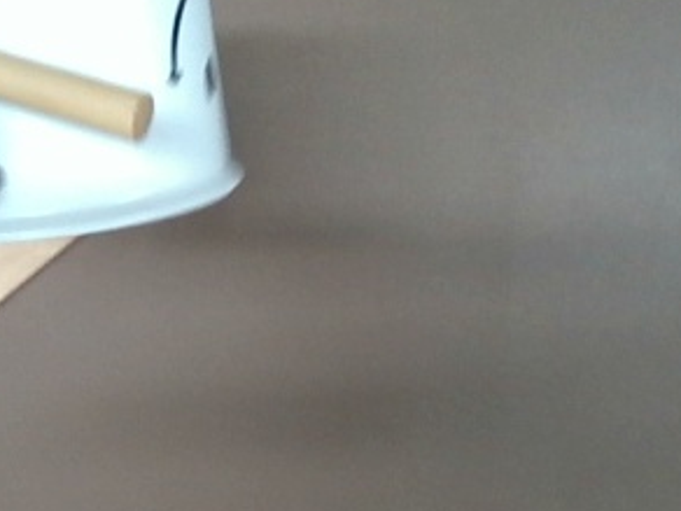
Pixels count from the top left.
the cup near x=59, y=22 distance from the spot at x=332, y=17: 347 millimeters
more distant of the cup near x=59, y=22 / the spot at x=332, y=17: The spot at x=332, y=17
the spot at x=350, y=460 camera depth: 527 millimeters
